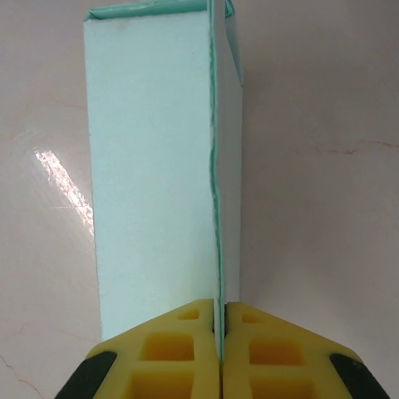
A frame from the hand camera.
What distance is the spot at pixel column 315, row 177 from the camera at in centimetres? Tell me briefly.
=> 18.9 cm from the camera.
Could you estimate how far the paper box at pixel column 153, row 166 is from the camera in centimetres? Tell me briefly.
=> Maybe 9.4 cm.
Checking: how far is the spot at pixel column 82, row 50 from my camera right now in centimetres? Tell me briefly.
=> Somewhere near 20.2 cm.
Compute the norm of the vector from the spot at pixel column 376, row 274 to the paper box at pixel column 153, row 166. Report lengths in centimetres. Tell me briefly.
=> About 16.3 cm apart.
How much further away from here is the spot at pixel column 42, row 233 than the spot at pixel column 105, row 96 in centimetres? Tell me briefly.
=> Estimated 12.9 cm.
